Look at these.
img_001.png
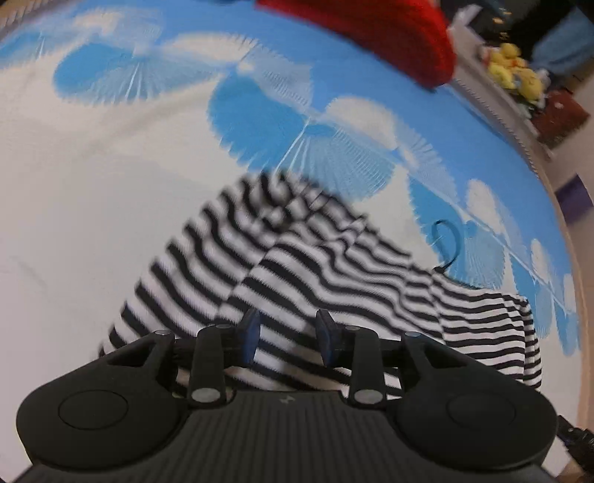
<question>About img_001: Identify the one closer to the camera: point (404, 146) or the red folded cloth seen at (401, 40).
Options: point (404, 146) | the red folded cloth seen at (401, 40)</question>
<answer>point (404, 146)</answer>
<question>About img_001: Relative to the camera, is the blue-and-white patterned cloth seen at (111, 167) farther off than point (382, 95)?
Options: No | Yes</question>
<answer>No</answer>
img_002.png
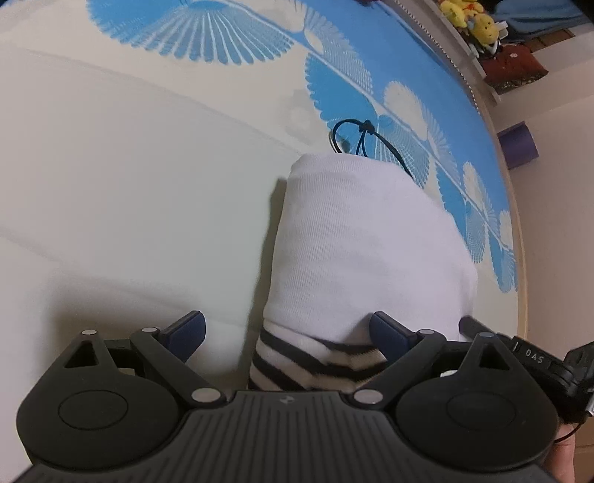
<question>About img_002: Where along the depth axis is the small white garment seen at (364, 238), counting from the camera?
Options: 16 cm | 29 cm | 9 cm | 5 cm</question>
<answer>16 cm</answer>
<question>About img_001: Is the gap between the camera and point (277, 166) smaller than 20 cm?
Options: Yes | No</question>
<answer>No</answer>
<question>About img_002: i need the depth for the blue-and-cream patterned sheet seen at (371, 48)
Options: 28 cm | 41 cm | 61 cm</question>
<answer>41 cm</answer>
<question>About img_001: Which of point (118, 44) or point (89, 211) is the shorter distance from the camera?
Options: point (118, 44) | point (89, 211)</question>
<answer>point (89, 211)</answer>
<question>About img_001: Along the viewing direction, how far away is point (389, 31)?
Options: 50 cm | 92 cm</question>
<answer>50 cm</answer>
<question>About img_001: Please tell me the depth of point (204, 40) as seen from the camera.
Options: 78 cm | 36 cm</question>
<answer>36 cm</answer>
